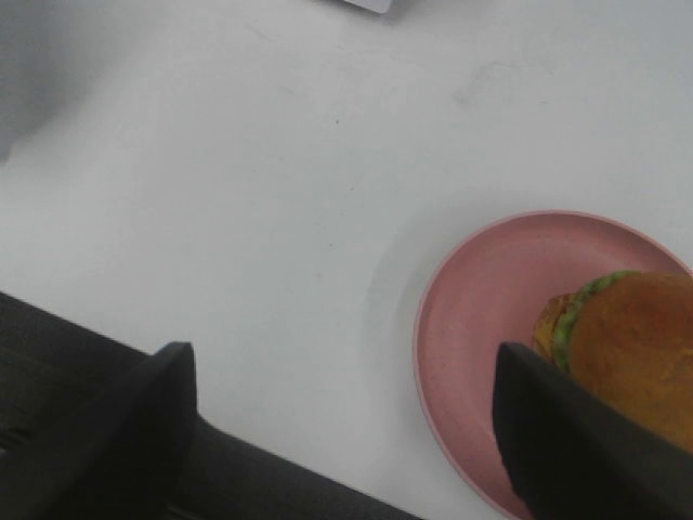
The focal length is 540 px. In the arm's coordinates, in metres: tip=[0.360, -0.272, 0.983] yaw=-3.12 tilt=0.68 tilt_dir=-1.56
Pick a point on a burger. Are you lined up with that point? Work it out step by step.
Burger: pixel (632, 347)
Going straight down, the gripper lands at: (335, 403)
Gap right in the image ≈ 0.147 m
Gap up in the image ≈ 0.025 m
Image right, in the arm's axes = (cos(yaw), sin(yaw)) = (cos(-3.12), sin(-3.12)) = (-1.000, -0.022)
Image up, in the arm's axes = (-sin(yaw), cos(yaw)) = (0.022, -1.000)
Move = gap right × image right + gap up × image up = 0.147 × (-1.000, -0.022) + 0.025 × (0.022, -1.000) = (-0.146, -0.028) m
Target = tip + move = (0.360, -0.272) + (-0.146, -0.028) = (0.214, -0.300) m
Length of the move = √((-0.146)² + (-0.028)²) = 0.149 m
Lined up (within 0.02 m)? 0.149 ≥ 0.02, so no
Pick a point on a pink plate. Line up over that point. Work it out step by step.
Pink plate: pixel (476, 315)
Going straight down, the gripper lands at: (335, 403)
Gap right in the image ≈ 0.094 m
Gap up in the image ≈ 0.055 m
Image right, in the arm's axes = (cos(yaw), sin(yaw)) = (cos(-3.12), sin(-3.12)) = (-1.000, -0.022)
Image up, in the arm's axes = (-sin(yaw), cos(yaw)) = (0.022, -1.000)
Move = gap right × image right + gap up × image up = 0.094 × (-1.000, -0.022) + 0.055 × (0.022, -1.000) = (-0.093, -0.057) m
Target = tip + move = (0.360, -0.272) + (-0.093, -0.057) = (0.267, -0.329) m
Length of the move = √((-0.093)² + (-0.057)²) = 0.109 m
Lined up before moving (within 0.02 m)? 0.109 ≥ 0.02, so no
